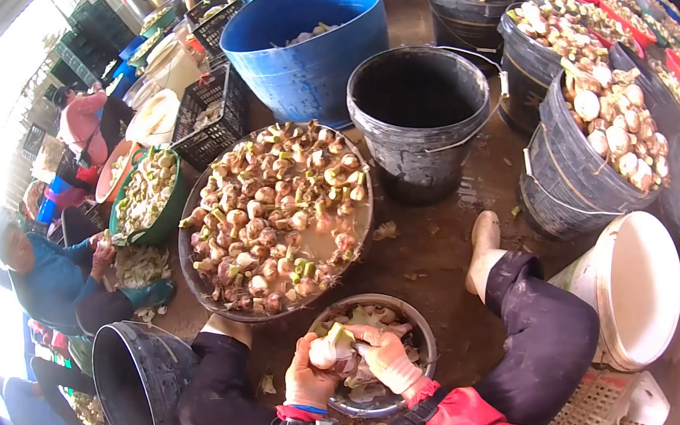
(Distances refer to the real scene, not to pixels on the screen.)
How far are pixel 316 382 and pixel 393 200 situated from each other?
59.4cm

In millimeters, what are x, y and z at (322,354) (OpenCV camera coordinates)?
(-30, 237, 398)

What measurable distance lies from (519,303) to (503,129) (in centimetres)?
73.3

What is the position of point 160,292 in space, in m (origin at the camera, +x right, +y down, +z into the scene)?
(-0.745, 0.334, 0.880)

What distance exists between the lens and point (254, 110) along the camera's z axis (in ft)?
4.025

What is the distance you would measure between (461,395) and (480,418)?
66mm

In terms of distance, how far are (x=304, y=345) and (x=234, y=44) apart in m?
1.117

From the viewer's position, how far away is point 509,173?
0.781 meters

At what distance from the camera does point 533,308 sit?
0.297 m

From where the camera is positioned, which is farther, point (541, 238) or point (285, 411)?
point (541, 238)

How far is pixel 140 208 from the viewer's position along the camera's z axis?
102.6 centimetres

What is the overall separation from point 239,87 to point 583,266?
4.793 ft

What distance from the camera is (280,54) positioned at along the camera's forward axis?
2.097 ft

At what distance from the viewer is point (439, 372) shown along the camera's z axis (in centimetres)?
57.6

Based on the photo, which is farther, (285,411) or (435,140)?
(435,140)

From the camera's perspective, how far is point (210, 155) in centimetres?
107.4

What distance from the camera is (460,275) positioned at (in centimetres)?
67.8

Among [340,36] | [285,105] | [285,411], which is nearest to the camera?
[285,411]

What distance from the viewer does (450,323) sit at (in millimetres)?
632

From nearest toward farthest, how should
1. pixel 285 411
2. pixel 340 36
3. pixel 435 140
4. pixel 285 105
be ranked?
pixel 285 411 → pixel 435 140 → pixel 340 36 → pixel 285 105

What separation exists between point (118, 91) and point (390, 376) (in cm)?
336.3

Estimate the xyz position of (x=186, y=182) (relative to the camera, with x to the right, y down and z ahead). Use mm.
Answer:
(-744, -144, 1125)
